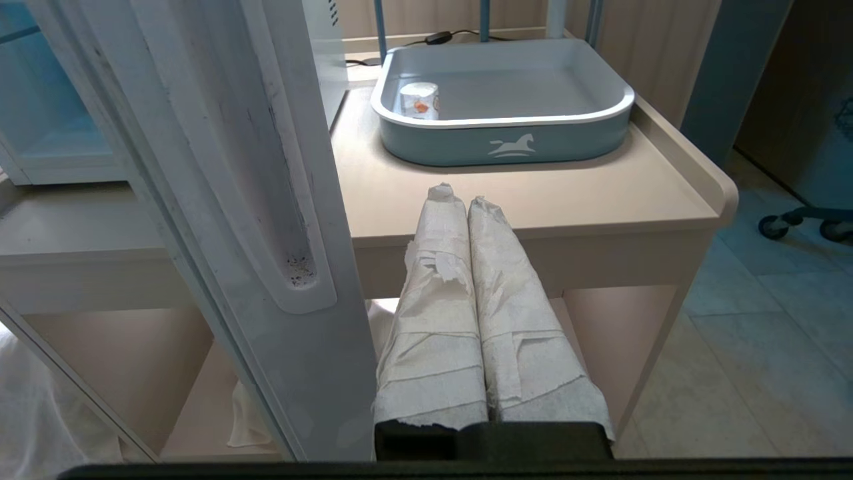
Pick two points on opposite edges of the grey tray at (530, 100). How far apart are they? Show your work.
Real span ≈ 33.1 cm
Endpoints: (373, 108), (634, 96)
Span in pixels = sqrt((634 - 373)^2 + (108 - 96)^2) = 261 px
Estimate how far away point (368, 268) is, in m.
0.475
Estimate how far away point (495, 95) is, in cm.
71.8
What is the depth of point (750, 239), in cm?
165.2
